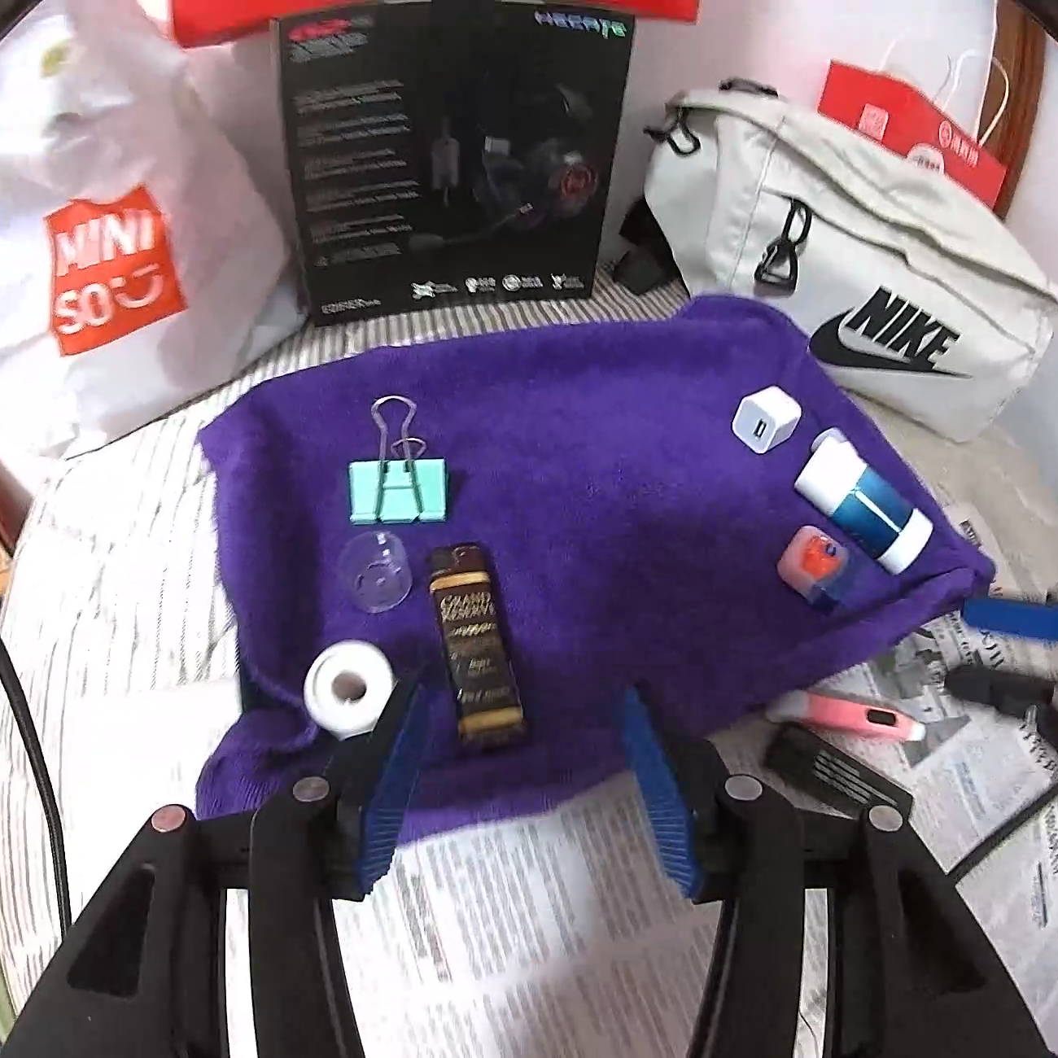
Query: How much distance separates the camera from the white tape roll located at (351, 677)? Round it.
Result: 0.15 m
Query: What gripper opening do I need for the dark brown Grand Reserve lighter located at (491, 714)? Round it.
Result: 0.02 m
